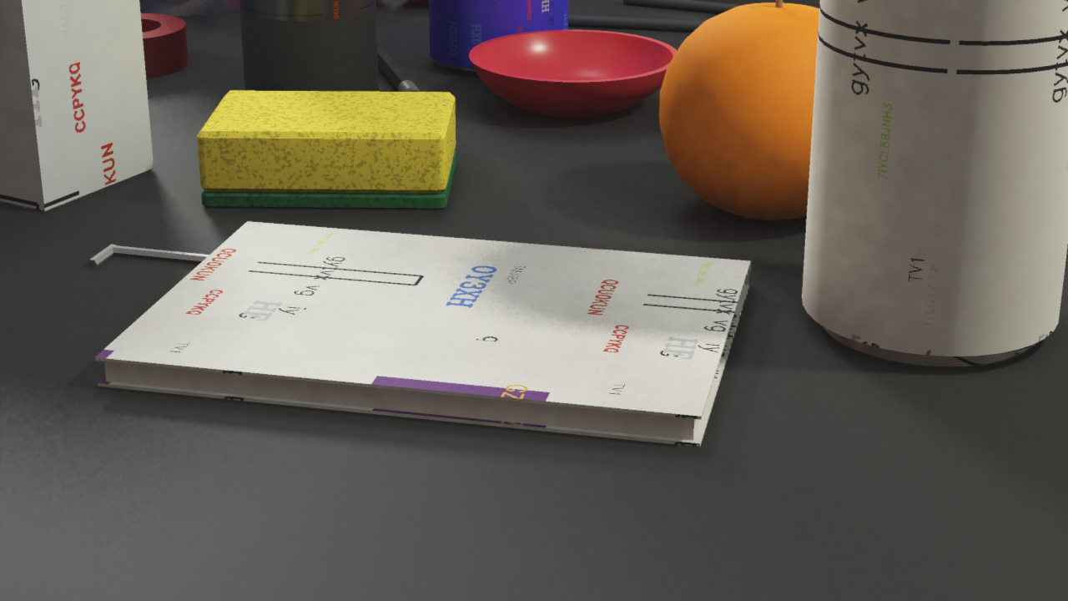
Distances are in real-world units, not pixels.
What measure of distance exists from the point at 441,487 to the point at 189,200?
0.25 metres

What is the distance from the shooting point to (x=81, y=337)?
541 mm

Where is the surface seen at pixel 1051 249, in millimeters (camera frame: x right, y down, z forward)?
(150, -15, 513)

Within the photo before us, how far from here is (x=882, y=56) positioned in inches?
19.27

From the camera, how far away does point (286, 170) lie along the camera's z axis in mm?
645

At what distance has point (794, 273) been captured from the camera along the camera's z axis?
591mm

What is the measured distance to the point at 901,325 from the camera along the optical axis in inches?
20.20

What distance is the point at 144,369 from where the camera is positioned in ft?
1.66

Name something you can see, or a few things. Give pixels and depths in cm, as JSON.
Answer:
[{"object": "hex key", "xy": [145, 255], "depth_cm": 60.2}, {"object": "book", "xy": [445, 331], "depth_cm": 52.2}]

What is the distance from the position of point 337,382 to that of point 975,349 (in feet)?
0.60

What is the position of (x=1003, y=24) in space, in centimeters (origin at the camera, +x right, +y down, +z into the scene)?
(12.6, -7.4, 47.6)

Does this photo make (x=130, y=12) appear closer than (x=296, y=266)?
No

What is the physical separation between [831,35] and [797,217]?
0.13 m

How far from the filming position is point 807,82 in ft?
1.95

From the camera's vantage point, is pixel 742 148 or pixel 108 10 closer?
pixel 742 148

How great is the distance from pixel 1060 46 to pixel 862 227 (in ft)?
0.24

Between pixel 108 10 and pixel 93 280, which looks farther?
pixel 108 10

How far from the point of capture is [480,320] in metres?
0.53
